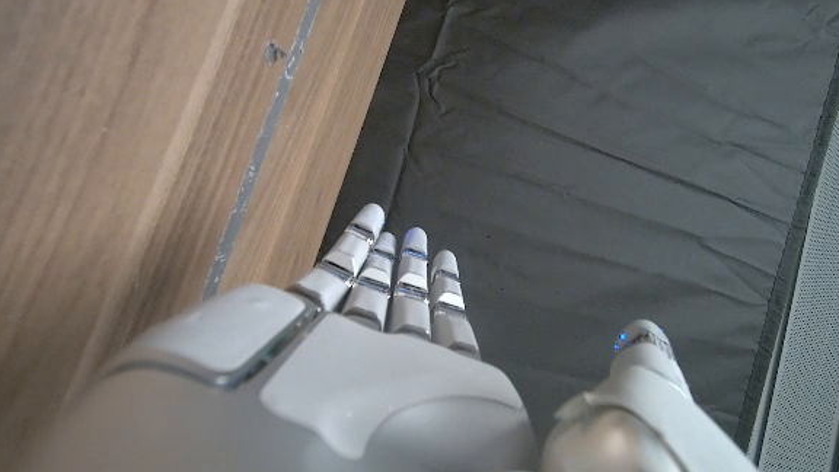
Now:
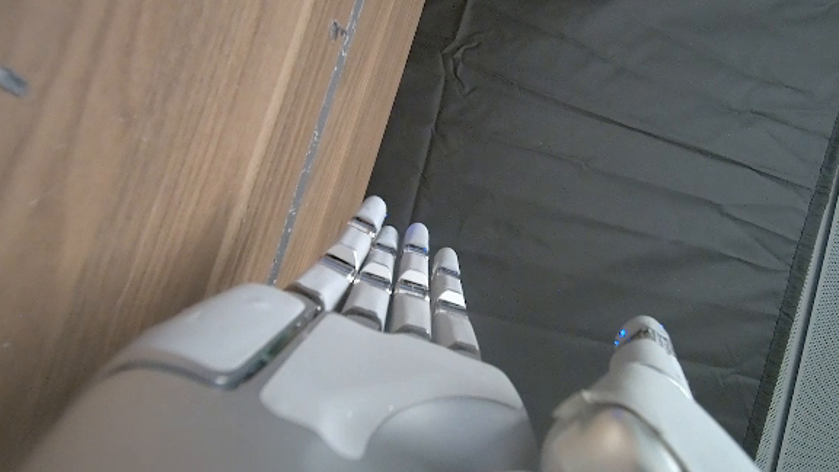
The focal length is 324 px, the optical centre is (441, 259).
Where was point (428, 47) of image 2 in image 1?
[403, 64]
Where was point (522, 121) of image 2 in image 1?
[500, 146]
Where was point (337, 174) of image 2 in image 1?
[288, 206]
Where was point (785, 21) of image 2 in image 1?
[763, 55]
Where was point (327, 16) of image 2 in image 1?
[258, 37]
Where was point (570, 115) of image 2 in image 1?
[550, 141]
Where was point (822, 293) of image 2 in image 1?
[795, 318]
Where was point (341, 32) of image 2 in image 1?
[282, 54]
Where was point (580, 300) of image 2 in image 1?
[558, 335]
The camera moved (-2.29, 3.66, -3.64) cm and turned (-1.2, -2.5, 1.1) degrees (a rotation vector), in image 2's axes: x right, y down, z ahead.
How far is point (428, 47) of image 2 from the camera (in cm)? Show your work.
Same point in image 1: (403, 64)
Lens distortion: small, but non-square pixels can throw off triangulation
Estimated depth ~ 56.5 cm
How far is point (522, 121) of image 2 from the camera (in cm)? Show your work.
Same point in image 1: (500, 146)
Lens distortion: small, but non-square pixels can throw off triangulation
Estimated depth ~ 58.1 cm
